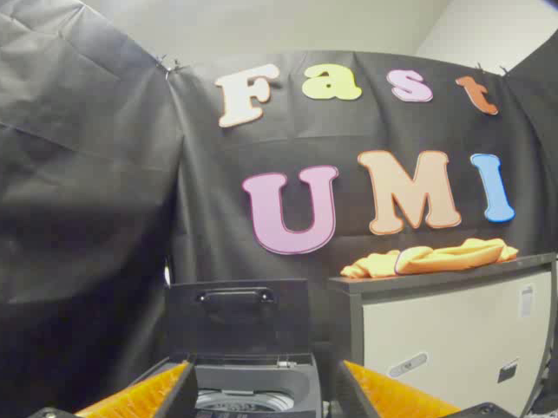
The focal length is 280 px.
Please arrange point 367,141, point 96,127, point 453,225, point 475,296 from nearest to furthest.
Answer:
point 475,296 < point 96,127 < point 453,225 < point 367,141

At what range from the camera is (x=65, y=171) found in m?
0.45

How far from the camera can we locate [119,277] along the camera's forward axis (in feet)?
1.86

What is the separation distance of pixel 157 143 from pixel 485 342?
98.7cm

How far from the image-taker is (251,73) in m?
1.05

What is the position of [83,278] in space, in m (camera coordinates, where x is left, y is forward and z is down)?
(0.387, 0.450, 0.141)

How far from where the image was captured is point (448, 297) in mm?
293

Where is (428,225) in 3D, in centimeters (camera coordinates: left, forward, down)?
(-46.1, 79.4, 4.1)

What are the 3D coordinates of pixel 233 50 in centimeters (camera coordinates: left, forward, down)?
(21.6, 120.0, -92.5)

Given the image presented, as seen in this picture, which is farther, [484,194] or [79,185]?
[484,194]

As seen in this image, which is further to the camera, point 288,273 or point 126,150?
point 288,273

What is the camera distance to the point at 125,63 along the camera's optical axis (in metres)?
0.72

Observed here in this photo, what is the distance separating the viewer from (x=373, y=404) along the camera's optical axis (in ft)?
0.26

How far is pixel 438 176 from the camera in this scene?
825 millimetres

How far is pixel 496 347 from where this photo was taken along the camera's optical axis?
268 millimetres

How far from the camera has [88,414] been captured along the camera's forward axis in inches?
2.25

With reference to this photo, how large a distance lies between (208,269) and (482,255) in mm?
755

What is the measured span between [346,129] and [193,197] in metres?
0.57

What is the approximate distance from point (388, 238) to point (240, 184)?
50.5 centimetres

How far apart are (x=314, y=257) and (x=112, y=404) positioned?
0.79 m

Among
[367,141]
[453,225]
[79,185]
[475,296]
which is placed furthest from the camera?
[367,141]

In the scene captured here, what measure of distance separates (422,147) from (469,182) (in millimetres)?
212

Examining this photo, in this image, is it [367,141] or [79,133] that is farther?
[367,141]
